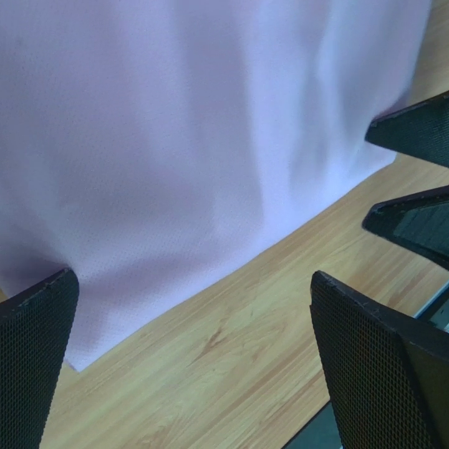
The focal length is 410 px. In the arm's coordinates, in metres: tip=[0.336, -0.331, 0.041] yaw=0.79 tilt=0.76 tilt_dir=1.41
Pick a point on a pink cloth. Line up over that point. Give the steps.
Pink cloth: pixel (137, 126)
Going straight down, the gripper lands at: (152, 249)
Offset right in the image ~ -0.004 m
Offset up in the image ~ 0.051 m
Image right, in the arm's axes = (cos(yaw), sin(yaw)) = (cos(0.79), sin(0.79)) = (0.704, 0.710)
Image up, in the arm's axes = (-sin(yaw), cos(yaw)) = (-0.710, 0.704)
Move = offset right * image right + offset up * image up = -0.004 * (0.704, 0.710) + 0.051 * (-0.710, 0.704) = (-0.039, 0.033) m
New position = tip + move = (0.336, -0.331) + (-0.039, 0.033) = (0.297, -0.298) m
Length of the move = sqrt((-0.039)**2 + 0.033**2) = 0.051 m
Lined up before moving (within 0.02 m)? 0.051 >= 0.02, so no
